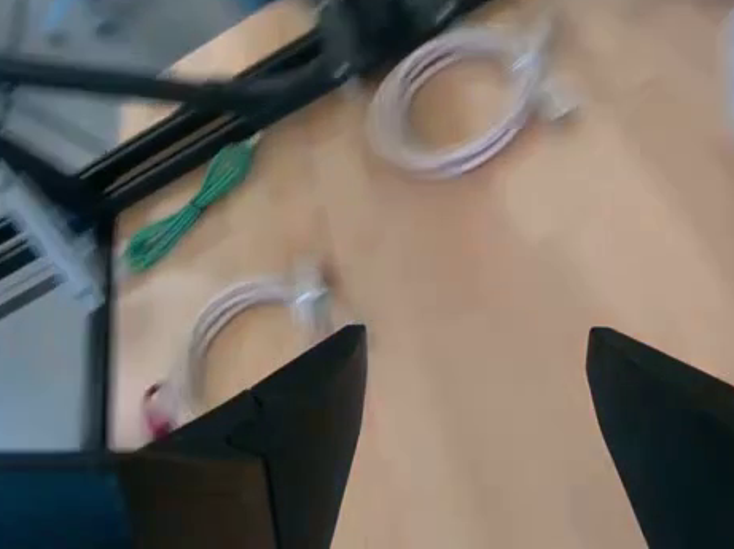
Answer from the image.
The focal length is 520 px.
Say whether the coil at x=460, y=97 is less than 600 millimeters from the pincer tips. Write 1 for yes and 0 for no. 1
